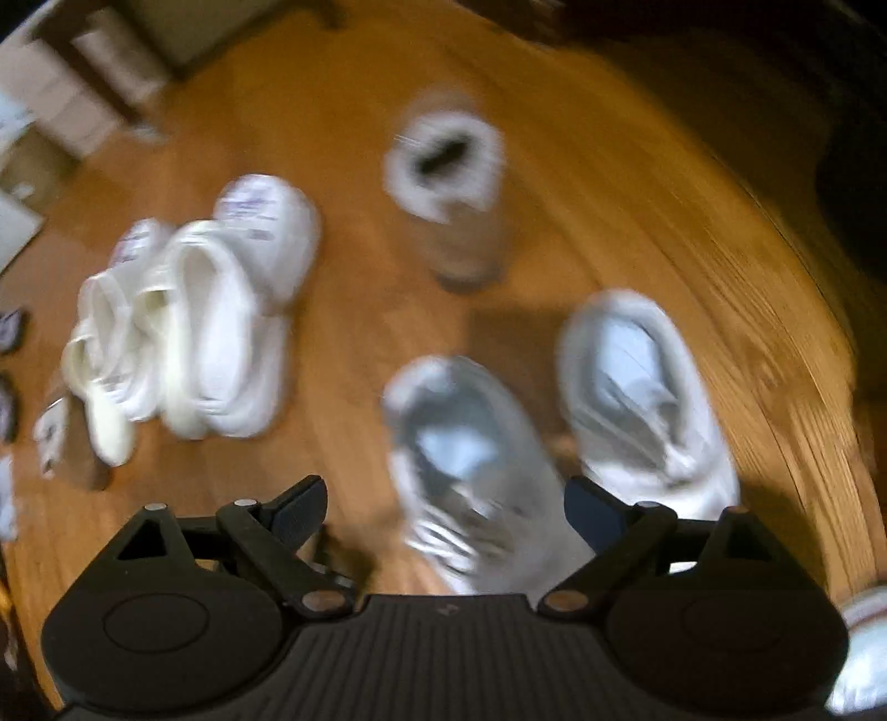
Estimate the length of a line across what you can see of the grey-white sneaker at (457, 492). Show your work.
Physical span ≈ 8.9 cm
Edges: (406, 520), (542, 446)
Span in the image = √((542 − 406)² + (520 − 446)²) = 155 px
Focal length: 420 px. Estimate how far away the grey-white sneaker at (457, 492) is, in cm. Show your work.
Distance = focal length × physical span / span in the image = 420 × 8.9 / 155 = 24.1 cm
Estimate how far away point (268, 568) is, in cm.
6.4
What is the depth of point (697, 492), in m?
0.182
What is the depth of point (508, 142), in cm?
36.8
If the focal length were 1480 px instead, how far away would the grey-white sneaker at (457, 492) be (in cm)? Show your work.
Distance = focal length × physical span / span in the image = 1480 × 8.9 / 155 = 85.0 cm
